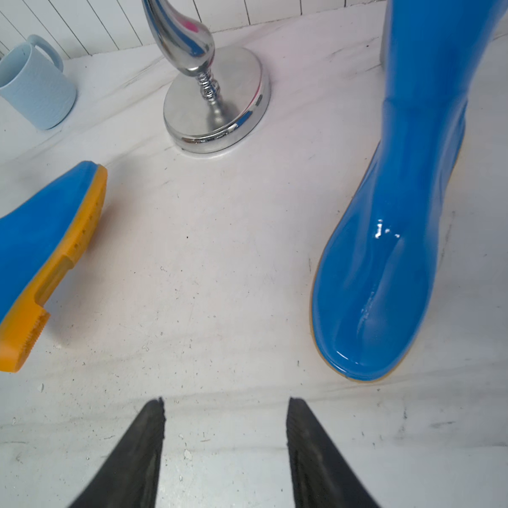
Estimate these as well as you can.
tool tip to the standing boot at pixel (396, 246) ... 6 inches.
